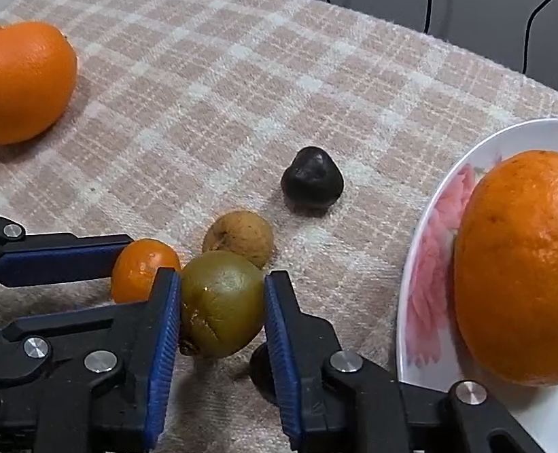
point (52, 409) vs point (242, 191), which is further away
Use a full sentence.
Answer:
When point (52, 409) and point (242, 191) are compared by camera distance, the farther is point (242, 191).
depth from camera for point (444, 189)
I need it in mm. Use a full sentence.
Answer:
From the lens, point (444, 189) is about 141 millimetres away.
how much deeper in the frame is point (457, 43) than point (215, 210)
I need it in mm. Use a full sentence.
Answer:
In this image, point (457, 43) is behind point (215, 210) by roughly 222 millimetres.
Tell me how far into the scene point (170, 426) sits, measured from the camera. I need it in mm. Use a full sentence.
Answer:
Point (170, 426) has a depth from the camera of 137 millimetres.
